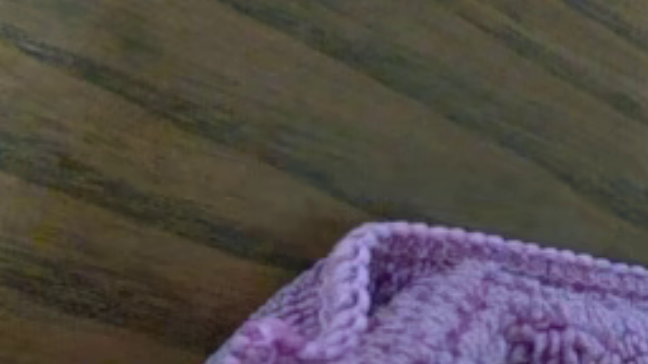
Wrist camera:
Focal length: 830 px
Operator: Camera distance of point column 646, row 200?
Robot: 4.1 in.
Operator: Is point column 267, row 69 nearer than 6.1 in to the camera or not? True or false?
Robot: True.
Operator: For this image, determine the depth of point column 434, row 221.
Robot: 3.7 in.
